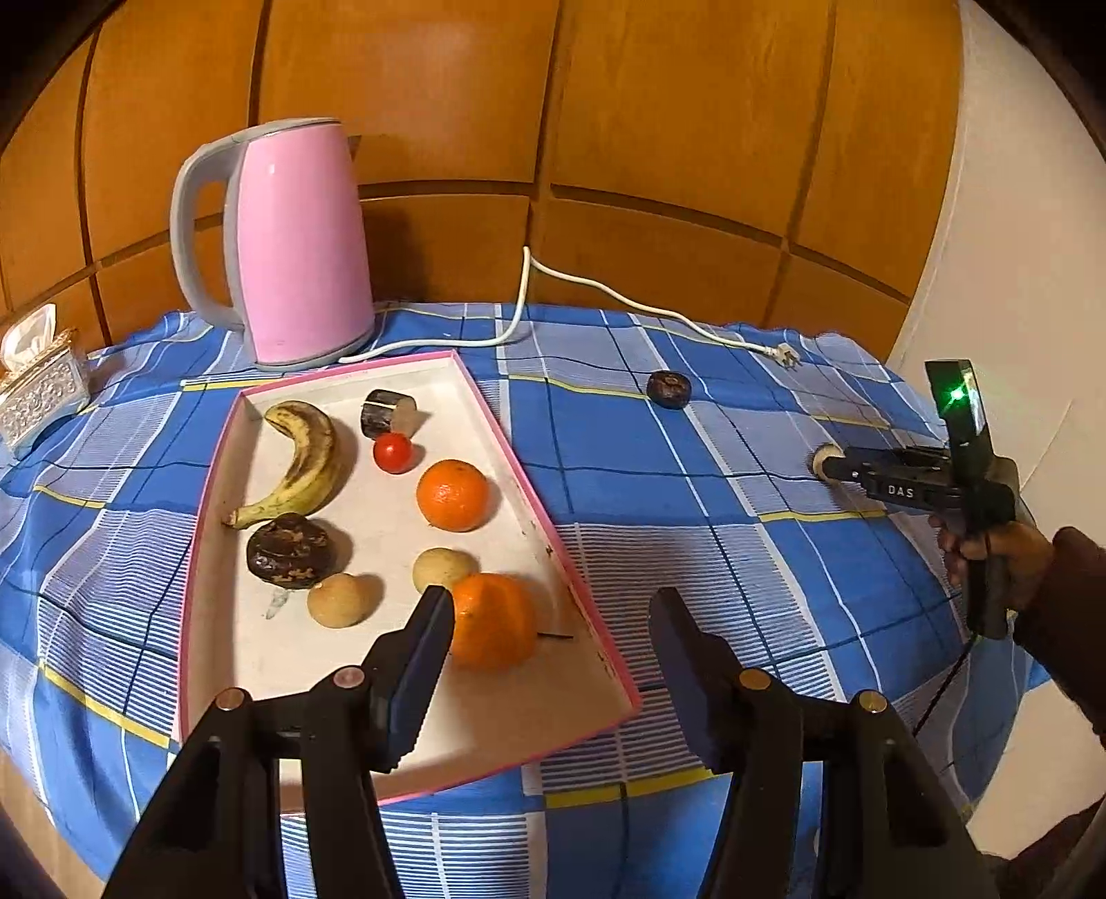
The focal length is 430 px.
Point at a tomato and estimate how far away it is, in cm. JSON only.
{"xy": [392, 453], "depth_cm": 24.8}
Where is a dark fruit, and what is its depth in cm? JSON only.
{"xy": [289, 550], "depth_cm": 17.3}
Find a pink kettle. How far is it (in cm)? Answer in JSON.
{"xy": [298, 243], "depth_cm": 27.3}
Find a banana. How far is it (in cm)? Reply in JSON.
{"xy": [305, 457], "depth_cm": 22.8}
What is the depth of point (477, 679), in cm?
17.3
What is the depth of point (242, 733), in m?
0.054
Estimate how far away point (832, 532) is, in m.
0.280
